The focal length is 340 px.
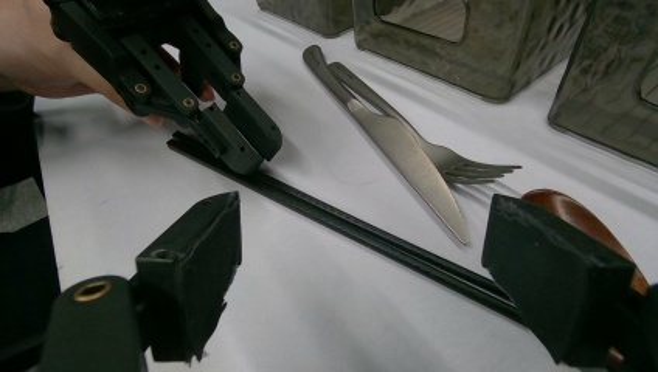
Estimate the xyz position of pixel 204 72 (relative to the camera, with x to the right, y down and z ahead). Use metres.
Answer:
(-0.074, -0.068, 0.199)

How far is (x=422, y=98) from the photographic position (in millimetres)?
238

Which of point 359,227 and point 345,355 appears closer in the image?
point 345,355

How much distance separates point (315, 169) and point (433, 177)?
2.70 inches

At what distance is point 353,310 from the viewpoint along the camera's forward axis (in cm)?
14.2

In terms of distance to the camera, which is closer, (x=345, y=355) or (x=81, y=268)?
(x=345, y=355)

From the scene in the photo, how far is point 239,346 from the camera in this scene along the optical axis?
14.0 cm

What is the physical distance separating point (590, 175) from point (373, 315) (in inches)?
5.24

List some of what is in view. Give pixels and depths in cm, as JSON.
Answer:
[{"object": "chopsticks", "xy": [349, 225], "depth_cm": 17.2}, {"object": "spoon", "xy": [579, 216], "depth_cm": 13.9}]

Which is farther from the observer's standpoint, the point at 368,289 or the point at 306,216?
the point at 306,216

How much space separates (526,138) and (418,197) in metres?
0.078

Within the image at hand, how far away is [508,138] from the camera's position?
198mm

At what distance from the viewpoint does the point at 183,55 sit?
0.669 ft

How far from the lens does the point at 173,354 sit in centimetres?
6.6

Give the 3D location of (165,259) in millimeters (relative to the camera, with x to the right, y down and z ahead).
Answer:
(-30, 14, 62)

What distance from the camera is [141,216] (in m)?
0.201

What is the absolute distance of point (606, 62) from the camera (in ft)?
0.531
